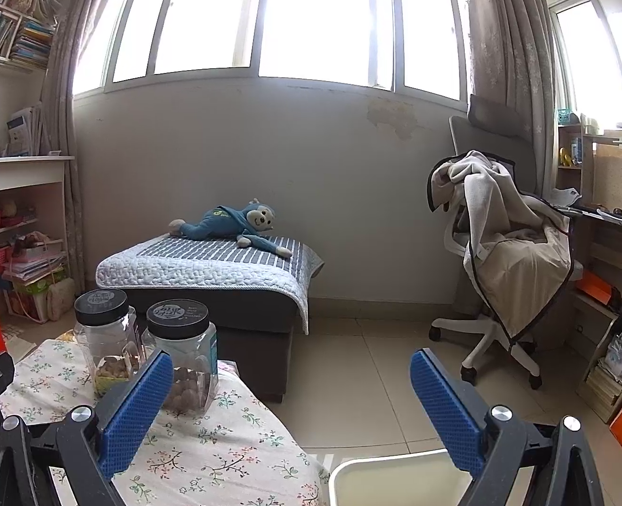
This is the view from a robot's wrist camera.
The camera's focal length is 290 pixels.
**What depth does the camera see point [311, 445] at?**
Roughly 622 millimetres.

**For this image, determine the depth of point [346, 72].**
Maybe 1161 millimetres.

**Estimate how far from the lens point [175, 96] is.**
It's 1074 millimetres away.

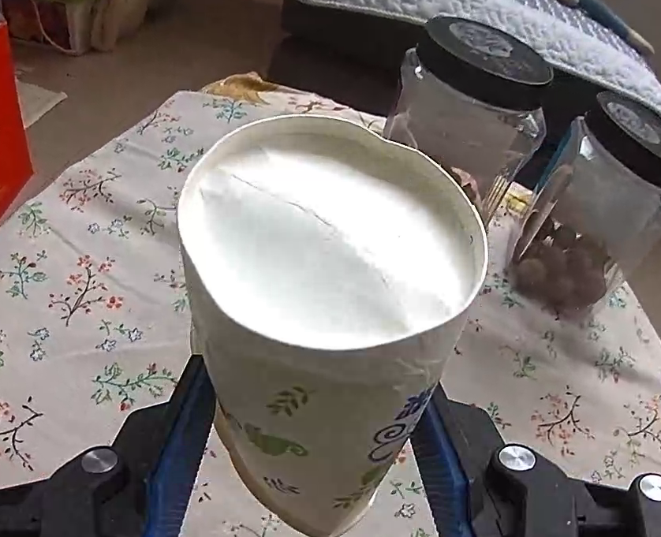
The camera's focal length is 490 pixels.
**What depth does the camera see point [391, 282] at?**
Roughly 76 millimetres.

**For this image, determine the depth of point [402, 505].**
Maybe 251 millimetres.

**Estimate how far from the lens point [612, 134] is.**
It's 278 millimetres away.

